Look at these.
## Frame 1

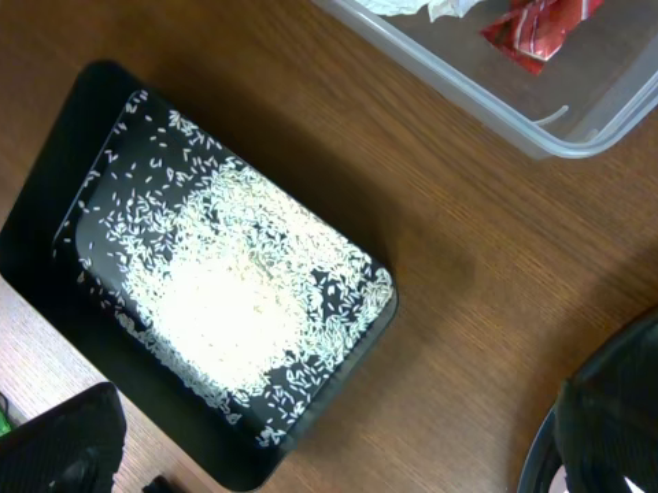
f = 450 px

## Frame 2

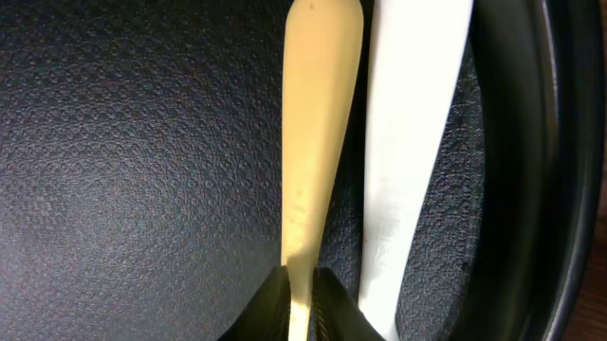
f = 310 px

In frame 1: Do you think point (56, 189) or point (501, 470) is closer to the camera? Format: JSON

{"answer": "point (501, 470)"}

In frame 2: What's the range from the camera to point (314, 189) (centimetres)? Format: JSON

{"answer_cm": 8.3}

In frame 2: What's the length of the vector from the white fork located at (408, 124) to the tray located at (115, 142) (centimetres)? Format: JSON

{"answer_cm": 10.0}

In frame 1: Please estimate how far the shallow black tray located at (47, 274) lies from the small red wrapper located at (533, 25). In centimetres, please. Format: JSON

{"answer_cm": 39.4}

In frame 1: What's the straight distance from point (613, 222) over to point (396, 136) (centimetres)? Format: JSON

{"answer_cm": 14.2}

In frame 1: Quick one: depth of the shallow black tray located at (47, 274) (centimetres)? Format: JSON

{"answer_cm": 37.0}

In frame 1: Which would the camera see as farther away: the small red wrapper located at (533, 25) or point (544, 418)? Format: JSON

{"answer": "point (544, 418)"}

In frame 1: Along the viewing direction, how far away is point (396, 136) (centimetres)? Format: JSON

{"answer_cm": 29.3}

